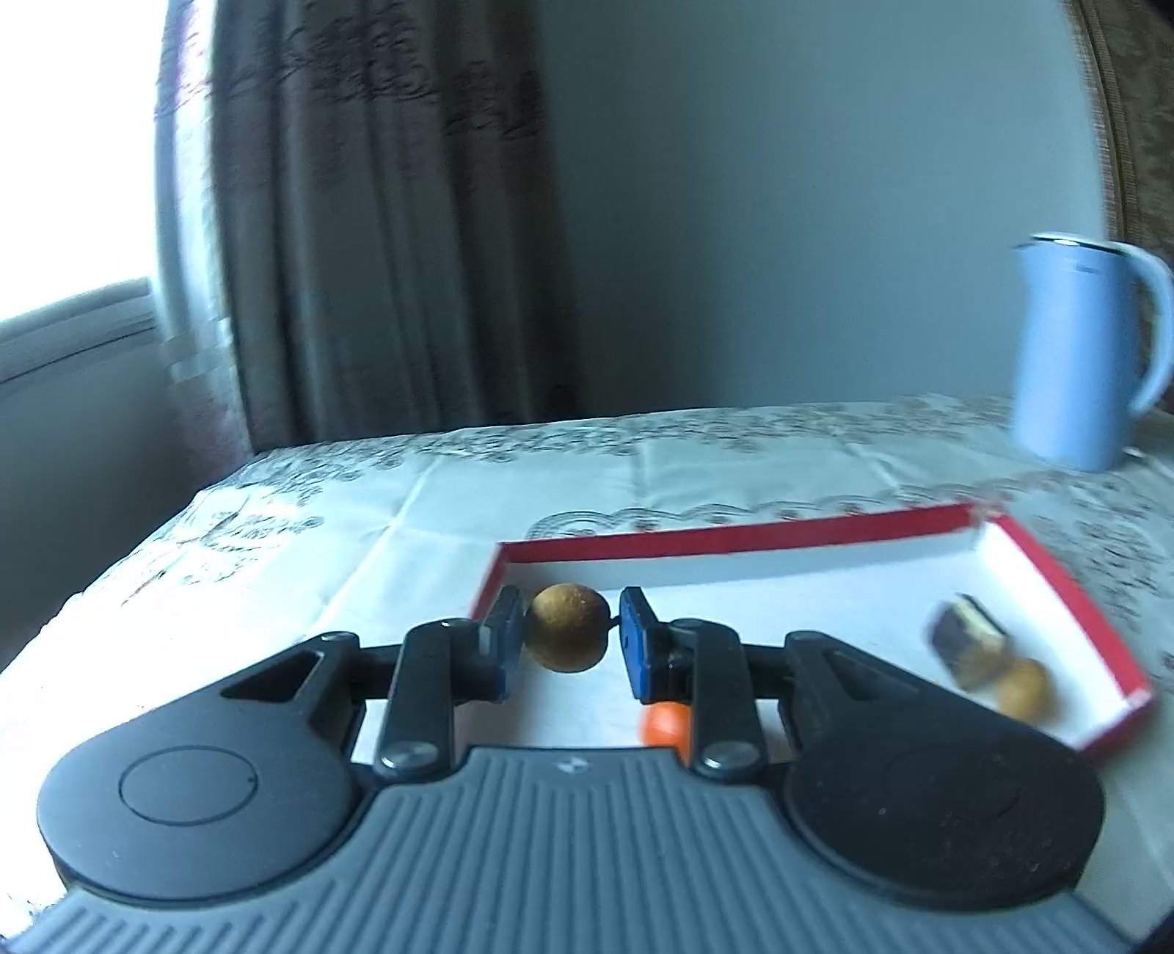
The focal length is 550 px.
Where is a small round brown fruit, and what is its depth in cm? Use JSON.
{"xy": [569, 621], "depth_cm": 12.4}
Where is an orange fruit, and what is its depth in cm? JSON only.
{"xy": [666, 723], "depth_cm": 18.0}
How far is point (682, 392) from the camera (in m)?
1.248
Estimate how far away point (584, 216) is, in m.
1.194
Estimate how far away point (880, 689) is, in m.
0.073
